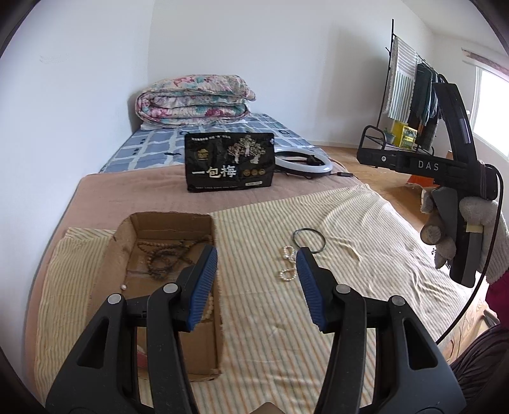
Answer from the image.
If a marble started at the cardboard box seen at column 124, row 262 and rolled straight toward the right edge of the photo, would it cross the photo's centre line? yes
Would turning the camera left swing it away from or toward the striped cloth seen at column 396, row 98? away from
